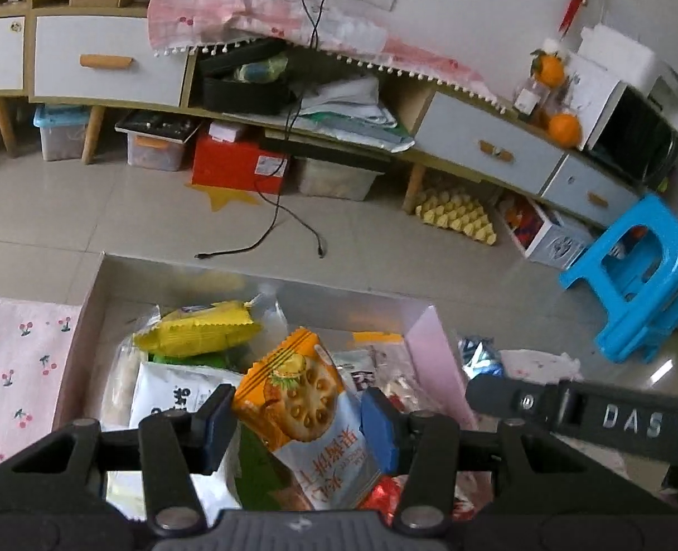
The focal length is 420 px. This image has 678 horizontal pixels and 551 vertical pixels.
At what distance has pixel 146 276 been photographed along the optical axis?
0.251 m

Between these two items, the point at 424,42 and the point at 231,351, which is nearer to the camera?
the point at 231,351

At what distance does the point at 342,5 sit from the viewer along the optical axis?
0.945 m

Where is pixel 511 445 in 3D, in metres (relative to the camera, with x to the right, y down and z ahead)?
(0.040, 0.038, 0.083)

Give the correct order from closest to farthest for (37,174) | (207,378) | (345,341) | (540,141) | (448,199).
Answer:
(207,378) → (345,341) → (37,174) → (540,141) → (448,199)

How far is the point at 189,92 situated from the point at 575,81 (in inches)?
43.13

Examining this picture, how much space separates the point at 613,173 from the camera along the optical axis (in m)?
1.136

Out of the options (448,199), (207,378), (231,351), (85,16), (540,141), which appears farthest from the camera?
(448,199)

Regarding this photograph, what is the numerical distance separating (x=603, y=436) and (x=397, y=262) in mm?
924

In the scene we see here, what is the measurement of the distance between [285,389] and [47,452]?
0.087m

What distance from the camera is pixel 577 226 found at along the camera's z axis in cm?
124.8

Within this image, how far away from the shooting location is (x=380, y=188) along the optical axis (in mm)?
1220

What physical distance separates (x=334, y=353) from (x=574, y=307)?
1217 mm

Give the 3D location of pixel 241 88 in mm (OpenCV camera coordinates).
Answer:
(-199, -400, 801)

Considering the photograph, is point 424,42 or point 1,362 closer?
point 1,362

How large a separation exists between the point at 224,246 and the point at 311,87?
0.433m

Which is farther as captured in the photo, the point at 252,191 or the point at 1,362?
the point at 252,191

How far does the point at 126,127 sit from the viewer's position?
817mm

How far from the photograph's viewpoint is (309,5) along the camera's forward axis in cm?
78.2

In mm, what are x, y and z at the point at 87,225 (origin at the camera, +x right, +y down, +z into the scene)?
(-522, -113, 750)

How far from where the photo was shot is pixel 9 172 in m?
0.766

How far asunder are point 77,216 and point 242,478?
0.809m

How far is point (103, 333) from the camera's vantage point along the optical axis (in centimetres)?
23.3
